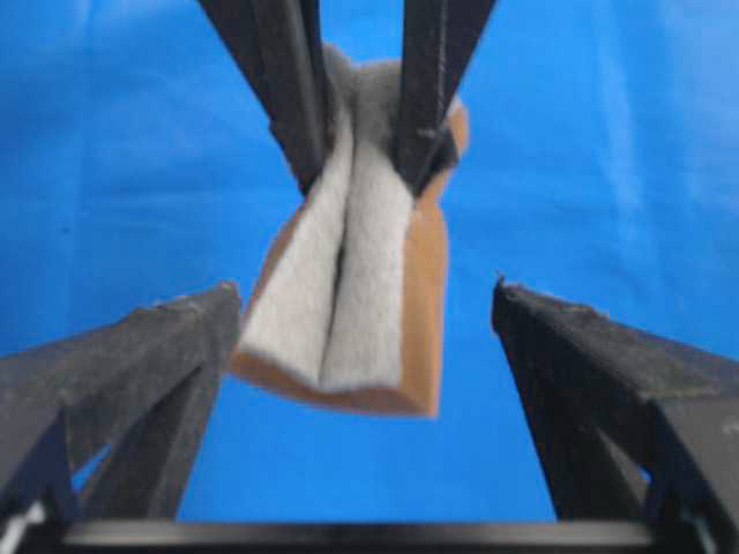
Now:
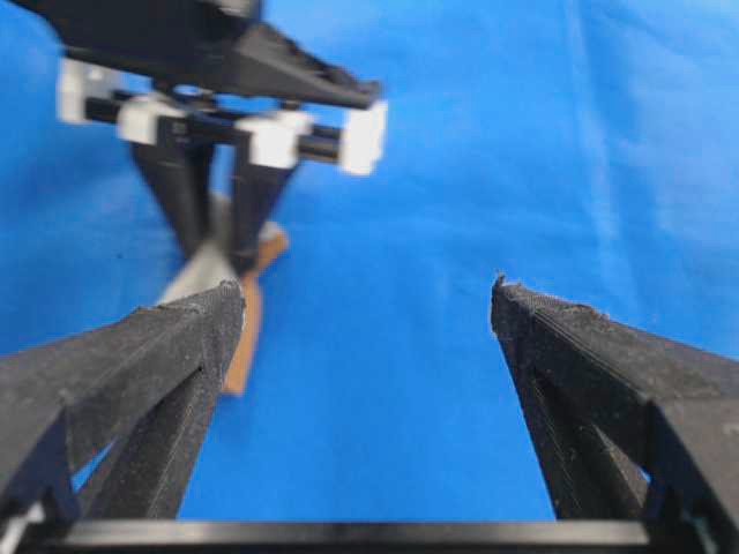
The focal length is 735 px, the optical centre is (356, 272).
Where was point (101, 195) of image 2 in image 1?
[37, 157]
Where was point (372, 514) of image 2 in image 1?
hidden
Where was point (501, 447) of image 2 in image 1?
[506, 455]
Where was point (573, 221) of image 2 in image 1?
[589, 185]
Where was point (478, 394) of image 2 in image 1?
[480, 394]
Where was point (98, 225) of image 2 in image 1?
[37, 195]
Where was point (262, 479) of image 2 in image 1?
[240, 495]
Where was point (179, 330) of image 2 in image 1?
on the gripper
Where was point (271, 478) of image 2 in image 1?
[251, 493]
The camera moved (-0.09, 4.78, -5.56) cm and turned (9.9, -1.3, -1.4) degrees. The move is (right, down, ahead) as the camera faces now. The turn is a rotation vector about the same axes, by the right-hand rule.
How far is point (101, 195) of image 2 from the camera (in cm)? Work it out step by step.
Same point in image 1: (37, 157)
Lens distortion: small
With the camera's turn undone = (37, 157) rotated by (-9.9, 1.3, 1.4) degrees = (62, 278)
Shift in y = 278 - 195 = 83 px
Pixels from centre = 278 - 272 = 6 px
Depth = (focal length · move down - pixels from centre · move ahead) / shift = (735 · 4.78 - 6 · (-5.56)) / 83 = (3513.3 - (-33.36)) / 83 = 3546.66 / 83 = 42.7 cm
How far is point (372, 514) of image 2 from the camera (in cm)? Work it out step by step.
Same point in image 1: hidden, so can't triangulate
Depth by eye ≈ 33.7 cm
